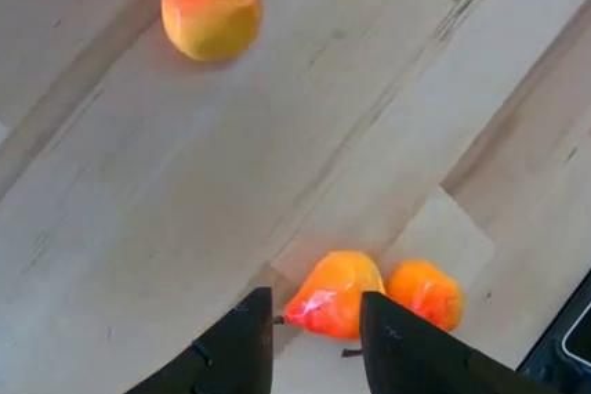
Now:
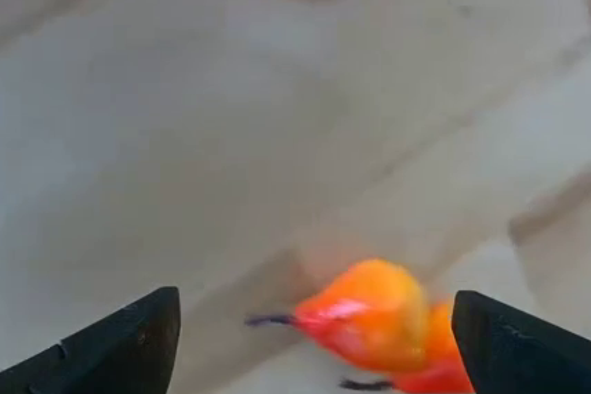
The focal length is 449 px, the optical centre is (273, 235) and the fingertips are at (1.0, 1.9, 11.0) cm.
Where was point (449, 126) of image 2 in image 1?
[361, 124]
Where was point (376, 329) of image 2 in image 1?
[345, 308]
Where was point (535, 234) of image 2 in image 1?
[467, 180]
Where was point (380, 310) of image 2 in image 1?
[344, 292]
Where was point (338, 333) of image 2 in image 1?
[320, 319]
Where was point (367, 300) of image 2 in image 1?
[333, 287]
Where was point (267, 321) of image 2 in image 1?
[273, 324]
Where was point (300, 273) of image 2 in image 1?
[282, 277]
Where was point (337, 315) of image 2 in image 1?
[314, 306]
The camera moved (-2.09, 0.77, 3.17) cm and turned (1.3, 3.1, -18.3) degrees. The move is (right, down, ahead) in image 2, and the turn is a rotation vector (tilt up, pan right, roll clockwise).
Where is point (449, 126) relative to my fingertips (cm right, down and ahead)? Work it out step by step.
In image 1: (361, 124)
Lens distortion: small
Corrected for the turn = (361, 124) rotated by (-1.3, -3.1, 18.3) degrees = (364, 165)
Parallax in x = 364 - 449 = -85 px
Pixels from centre = 364 - 273 = 91 px
Depth = (focal length · move right - pixels from centre · move ahead) / parallax = (449 · (-2.09) - 91 · 3.17) / (-85) = (-938.41 - 288.47) / (-85) = -1226.88 / (-85) = 14.4 cm
Right of the camera = (x - centre x) · depth / focal length = (449 - 273) · 14.4 / 449 = 5.6 cm
Down from the camera = (y - centre y) · depth / focal length = (126 - 235) · 14.4 / 449 = -3.5 cm
Offset = (right, down, depth) - fingertips = (5.6, -3.5, 14.4) - (1.0, 1.9, 11.0) = (4.6, -5.4, 3.4) cm
Would closing now pinch that exact spot? no
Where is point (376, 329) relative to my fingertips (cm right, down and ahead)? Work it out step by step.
In image 1: (345, 308)
Lens distortion: small
Corrected for the turn = (345, 308) rotated by (-1.3, -3.1, 18.3) degrees = (293, 333)
Parallax in x = 293 - 376 = -83 px
Pixels from centre = 293 - 273 = 20 px
Depth = (focal length · move right - pixels from centre · move ahead) / parallax = (449 · (-2.09) - 20 · 3.17) / (-83) = (-938.41 - 63.4) / (-83) = -1001.81 / (-83) = 12.1 cm
Right of the camera = (x - centre x) · depth / focal length = (376 - 273) · 12.1 / 449 = 2.8 cm
Down from the camera = (y - centre y) · depth / focal length = (329 - 235) · 12.1 / 449 = 2.5 cm
Offset = (right, down, depth) - fingertips = (2.8, 2.5, 12.1) - (1.0, 1.9, 11.0) = (1.8, 0.6, 1.1) cm
Would closing now pinch that exact spot? maybe
